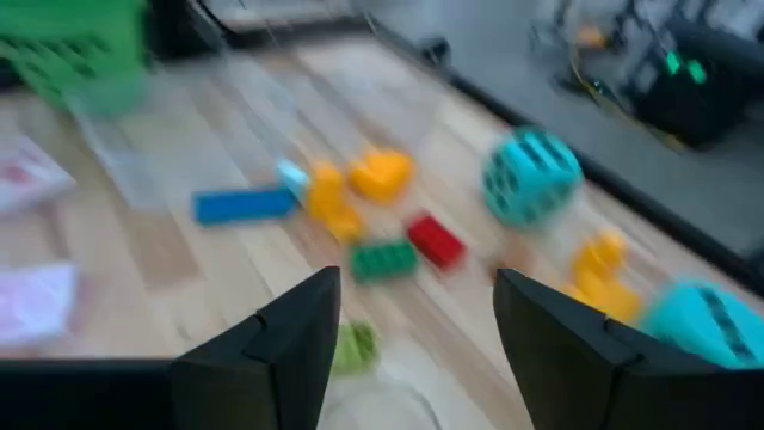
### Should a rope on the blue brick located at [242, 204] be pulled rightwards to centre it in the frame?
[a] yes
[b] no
[a] yes

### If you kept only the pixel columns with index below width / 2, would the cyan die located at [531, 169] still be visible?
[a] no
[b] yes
[a] no

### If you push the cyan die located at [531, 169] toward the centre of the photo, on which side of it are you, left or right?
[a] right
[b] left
[a] right

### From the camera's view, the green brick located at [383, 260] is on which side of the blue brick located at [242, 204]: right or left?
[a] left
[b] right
[b] right

